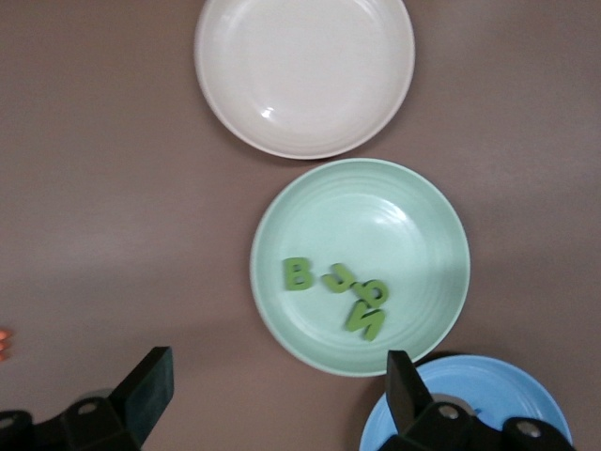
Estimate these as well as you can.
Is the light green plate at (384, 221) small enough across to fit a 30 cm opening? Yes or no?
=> Yes
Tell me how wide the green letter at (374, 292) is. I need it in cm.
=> About 2.6 cm
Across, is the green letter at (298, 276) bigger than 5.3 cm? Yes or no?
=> No
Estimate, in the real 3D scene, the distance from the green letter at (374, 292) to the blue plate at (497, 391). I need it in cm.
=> About 15.0 cm
